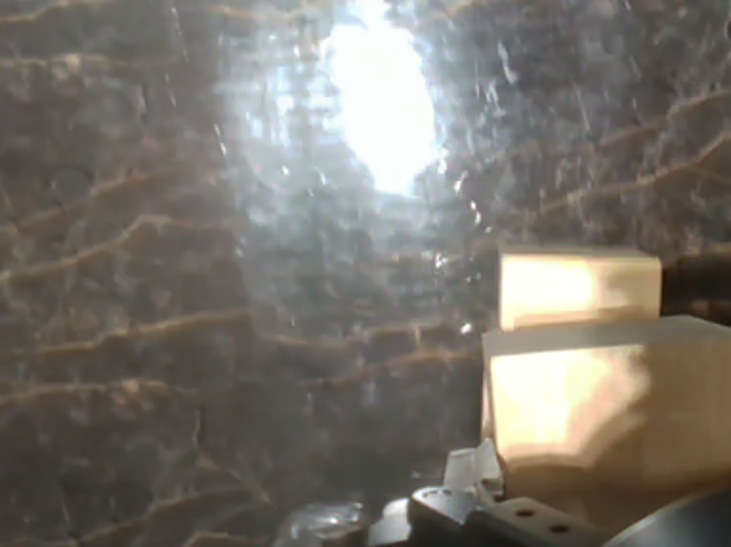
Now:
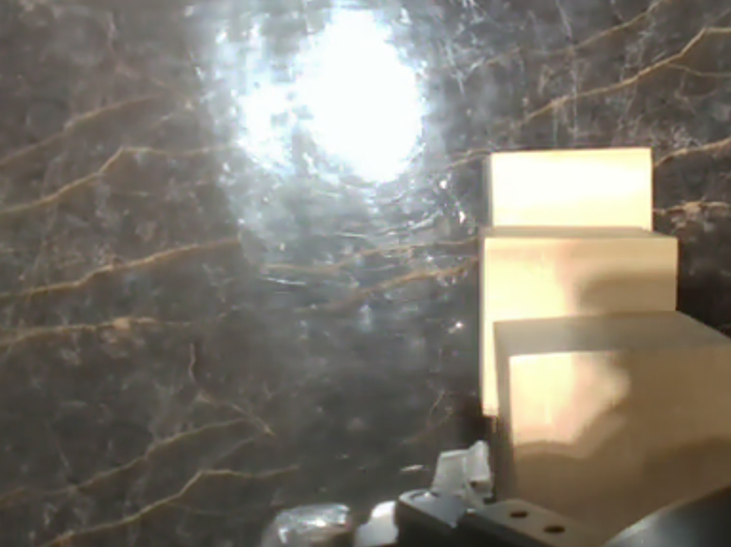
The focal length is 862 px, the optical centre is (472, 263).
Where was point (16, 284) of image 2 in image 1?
[31, 342]
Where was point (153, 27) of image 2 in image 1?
[181, 101]
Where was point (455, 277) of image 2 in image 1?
[460, 360]
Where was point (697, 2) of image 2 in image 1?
[718, 109]
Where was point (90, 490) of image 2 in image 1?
[89, 545]
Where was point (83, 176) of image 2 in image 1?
[102, 242]
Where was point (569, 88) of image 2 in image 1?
[586, 184]
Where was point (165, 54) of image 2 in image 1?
[190, 129]
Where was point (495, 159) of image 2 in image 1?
[506, 263]
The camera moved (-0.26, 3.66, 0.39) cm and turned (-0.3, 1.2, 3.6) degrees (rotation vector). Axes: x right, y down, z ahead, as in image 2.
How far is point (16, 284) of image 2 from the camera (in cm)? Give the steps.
In image 1: (31, 342)
Lens distortion: small
Without the rotation = (31, 342) rotated by (0.3, -1.2, -3.6) degrees = (14, 367)
Disparity in y = 367 − 284 = 83 px
Pixels from centre = 367 − 263 = 104 px
Depth = (focal length × move down − pixels from centre × move ahead) / disparity = (862 × 3.66 − 104 × 0.39) / 83 = (3154.92 − 40.56) / 83 = 3114.36 / 83 = 37.5 cm
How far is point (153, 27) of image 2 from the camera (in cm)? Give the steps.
In image 1: (181, 101)
Lens distortion: small
Without the rotation = (181, 101) rotated by (0.3, -1.2, -3.6) degrees = (151, 114)
Disparity in y = 114 − 27 = 87 px
Pixels from centre = 114 − 263 = -149 px
Depth = (focal length × move down − pixels from centre × move ahead) / disparity = (862 × 3.66 − (-149) × 0.39) / 87 = (3154.92 − (-58.11)) / 87 = 3213.03 / 87 = 36.9 cm
